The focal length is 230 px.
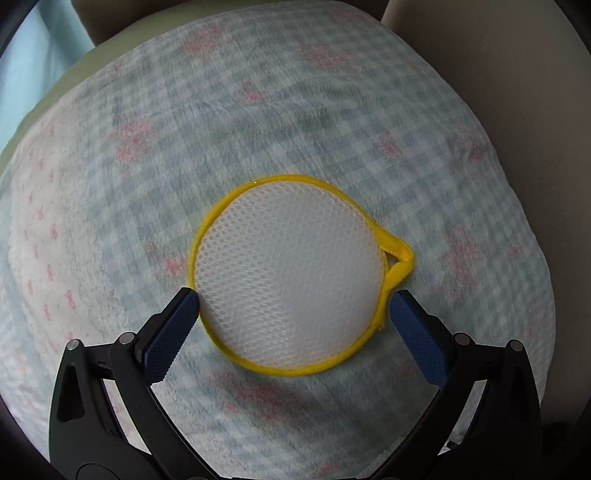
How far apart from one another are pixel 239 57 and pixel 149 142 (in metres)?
0.10

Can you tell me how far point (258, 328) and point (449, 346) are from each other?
0.09m

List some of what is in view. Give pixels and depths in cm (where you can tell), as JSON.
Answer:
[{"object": "beige wall", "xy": [517, 74]}, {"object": "checked bedspread", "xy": [259, 122], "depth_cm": 14.0}]

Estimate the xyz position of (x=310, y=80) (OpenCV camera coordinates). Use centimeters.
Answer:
(1.1, -11.4, 15.1)

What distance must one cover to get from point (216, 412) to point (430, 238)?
0.19m

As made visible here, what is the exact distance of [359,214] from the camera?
120 millimetres

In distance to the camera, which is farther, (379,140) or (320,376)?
(379,140)

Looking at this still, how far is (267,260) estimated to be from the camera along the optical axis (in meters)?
0.11

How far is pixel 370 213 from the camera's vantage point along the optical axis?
13.7cm

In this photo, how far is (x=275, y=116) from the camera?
142mm

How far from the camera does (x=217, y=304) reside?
10.5 centimetres

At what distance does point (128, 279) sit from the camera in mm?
115

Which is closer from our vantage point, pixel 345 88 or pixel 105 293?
pixel 105 293

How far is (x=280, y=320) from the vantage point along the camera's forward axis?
105 millimetres

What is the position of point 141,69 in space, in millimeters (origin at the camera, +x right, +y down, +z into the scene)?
(-148, -150, 141)

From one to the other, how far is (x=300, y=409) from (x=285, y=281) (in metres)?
0.09

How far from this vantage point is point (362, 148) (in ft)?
0.48

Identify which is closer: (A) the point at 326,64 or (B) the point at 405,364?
(B) the point at 405,364
